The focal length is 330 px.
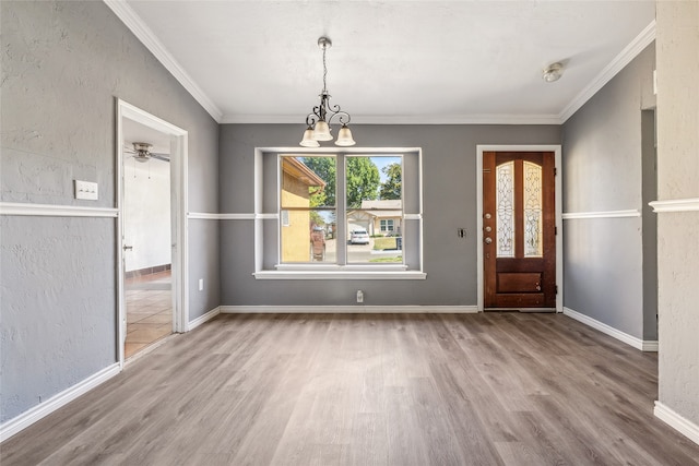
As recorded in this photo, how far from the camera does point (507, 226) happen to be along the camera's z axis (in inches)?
162

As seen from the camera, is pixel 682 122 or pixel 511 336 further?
pixel 511 336

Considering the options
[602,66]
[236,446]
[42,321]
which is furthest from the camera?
[602,66]

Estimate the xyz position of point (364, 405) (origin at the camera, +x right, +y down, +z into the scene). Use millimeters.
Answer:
(89, 1041, 1975)

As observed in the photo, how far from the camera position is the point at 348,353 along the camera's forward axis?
281cm

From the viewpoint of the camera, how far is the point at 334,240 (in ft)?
14.5

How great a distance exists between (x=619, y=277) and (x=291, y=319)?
11.1ft

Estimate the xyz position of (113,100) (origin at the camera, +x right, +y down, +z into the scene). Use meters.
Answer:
(-1.76, -0.98, 2.43)

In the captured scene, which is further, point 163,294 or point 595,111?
point 163,294

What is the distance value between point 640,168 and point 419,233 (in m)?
2.19

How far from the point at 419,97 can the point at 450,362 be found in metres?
2.74

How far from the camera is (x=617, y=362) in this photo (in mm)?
2578

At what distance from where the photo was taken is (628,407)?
194cm

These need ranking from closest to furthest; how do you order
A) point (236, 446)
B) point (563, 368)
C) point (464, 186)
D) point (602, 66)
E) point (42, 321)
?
point (236, 446) → point (42, 321) → point (563, 368) → point (602, 66) → point (464, 186)

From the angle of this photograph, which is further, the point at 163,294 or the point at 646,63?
the point at 163,294

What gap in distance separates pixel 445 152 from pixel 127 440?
396 centimetres

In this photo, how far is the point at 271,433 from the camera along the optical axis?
171 centimetres

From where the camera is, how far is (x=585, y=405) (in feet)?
6.46

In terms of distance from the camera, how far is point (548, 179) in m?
4.07

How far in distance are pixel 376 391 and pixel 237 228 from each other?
277 centimetres

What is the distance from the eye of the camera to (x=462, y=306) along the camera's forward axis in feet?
13.4

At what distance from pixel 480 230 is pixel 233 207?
3.11 metres

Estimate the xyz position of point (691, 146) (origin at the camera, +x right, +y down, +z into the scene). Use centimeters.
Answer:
(174, -44, 167)
